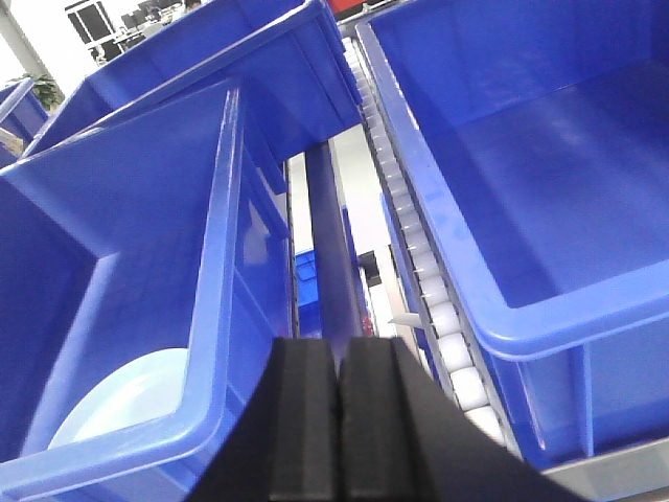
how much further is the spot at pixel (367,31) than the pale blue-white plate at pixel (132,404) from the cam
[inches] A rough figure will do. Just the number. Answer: 3
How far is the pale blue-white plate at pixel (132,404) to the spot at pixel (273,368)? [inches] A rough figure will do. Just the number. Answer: 17
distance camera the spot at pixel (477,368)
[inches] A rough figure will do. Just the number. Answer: 16
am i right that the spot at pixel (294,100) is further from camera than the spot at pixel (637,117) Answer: yep
